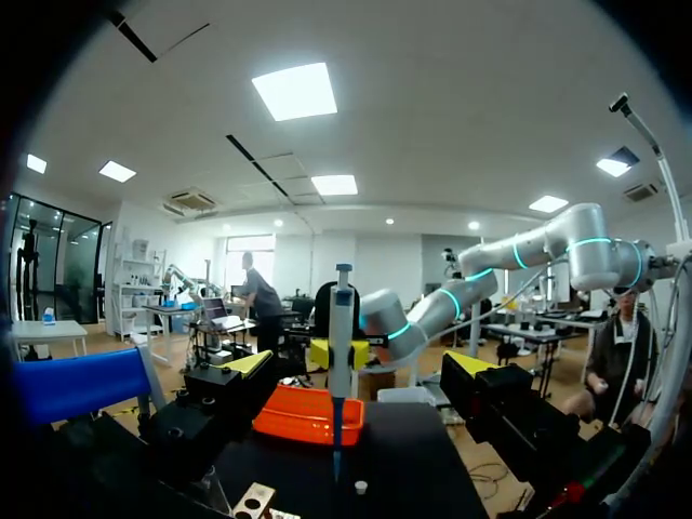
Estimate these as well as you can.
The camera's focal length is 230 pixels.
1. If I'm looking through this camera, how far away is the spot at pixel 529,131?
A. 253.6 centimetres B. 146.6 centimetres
B
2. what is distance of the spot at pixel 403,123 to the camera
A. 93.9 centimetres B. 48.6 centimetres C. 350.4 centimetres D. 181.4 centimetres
D
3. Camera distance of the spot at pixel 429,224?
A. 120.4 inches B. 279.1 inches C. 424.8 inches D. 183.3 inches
D
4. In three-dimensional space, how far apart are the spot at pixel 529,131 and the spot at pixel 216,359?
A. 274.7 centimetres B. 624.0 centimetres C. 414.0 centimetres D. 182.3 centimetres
C
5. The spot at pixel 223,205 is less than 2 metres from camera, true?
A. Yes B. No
B
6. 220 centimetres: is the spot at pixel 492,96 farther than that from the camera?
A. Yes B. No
B
